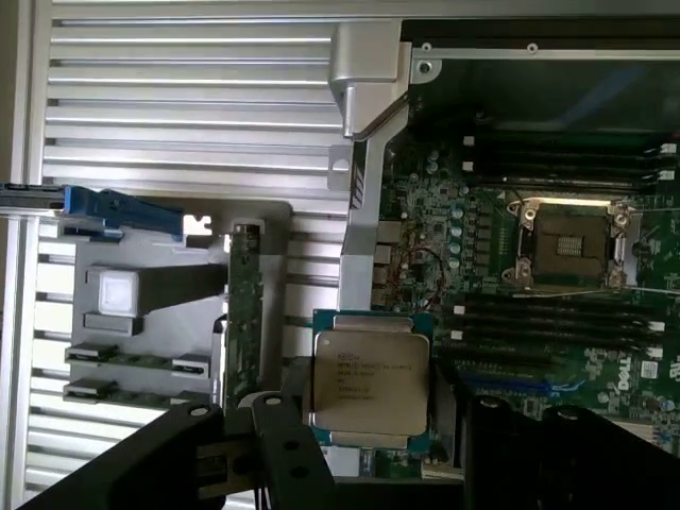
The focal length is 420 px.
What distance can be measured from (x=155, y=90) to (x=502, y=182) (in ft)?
1.108

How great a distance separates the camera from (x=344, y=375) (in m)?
0.141

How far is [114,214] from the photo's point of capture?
10.75 inches

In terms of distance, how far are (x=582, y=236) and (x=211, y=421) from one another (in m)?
0.332

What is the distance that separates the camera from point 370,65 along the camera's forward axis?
21.0 centimetres

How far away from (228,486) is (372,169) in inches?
6.68

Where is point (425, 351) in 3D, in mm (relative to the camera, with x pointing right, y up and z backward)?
(29, -31, -141)

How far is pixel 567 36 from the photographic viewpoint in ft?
0.642

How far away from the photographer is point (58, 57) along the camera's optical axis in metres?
0.423

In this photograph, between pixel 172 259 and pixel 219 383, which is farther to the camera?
pixel 172 259

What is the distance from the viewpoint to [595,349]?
0.336 meters

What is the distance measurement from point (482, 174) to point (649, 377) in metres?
0.211

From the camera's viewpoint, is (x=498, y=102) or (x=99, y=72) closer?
(x=498, y=102)

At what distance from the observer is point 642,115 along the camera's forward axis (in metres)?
0.290

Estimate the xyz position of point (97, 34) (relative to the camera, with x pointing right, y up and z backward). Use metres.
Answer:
(-0.245, 0.228, -0.417)

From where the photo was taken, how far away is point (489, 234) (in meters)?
0.342

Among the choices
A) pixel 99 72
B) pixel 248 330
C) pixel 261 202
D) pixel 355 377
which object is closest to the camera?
pixel 355 377
